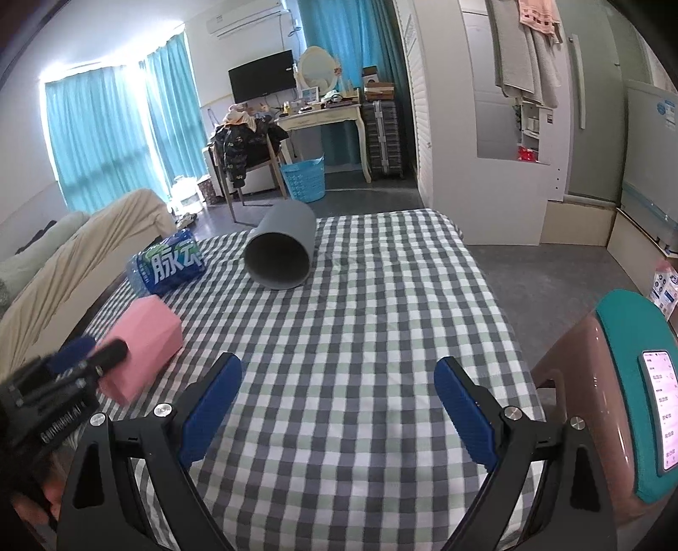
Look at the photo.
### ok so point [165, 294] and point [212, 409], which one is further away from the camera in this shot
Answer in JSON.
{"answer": "point [165, 294]"}

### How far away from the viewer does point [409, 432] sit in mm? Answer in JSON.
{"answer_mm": 143}

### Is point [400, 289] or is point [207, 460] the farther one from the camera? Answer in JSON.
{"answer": "point [400, 289]"}

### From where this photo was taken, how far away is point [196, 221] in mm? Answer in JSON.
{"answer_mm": 2242}

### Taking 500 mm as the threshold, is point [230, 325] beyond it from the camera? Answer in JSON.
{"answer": false}

